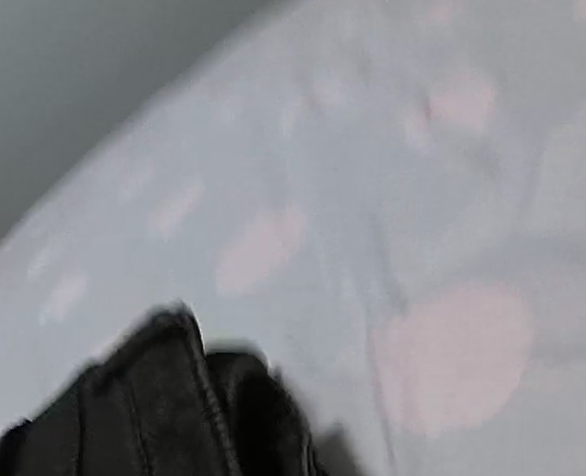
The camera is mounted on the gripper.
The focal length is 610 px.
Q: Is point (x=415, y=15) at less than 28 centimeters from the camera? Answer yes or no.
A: No
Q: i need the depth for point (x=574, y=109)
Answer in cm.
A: I'd estimate 28.0 centimeters.
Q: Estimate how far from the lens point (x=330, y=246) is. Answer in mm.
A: It's about 323 millimeters away.
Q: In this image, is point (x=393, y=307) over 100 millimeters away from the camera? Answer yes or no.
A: Yes
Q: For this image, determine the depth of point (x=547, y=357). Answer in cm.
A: I'd say 19.5 centimeters.
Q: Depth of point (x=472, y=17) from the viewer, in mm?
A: Somewhere near 422 millimeters.
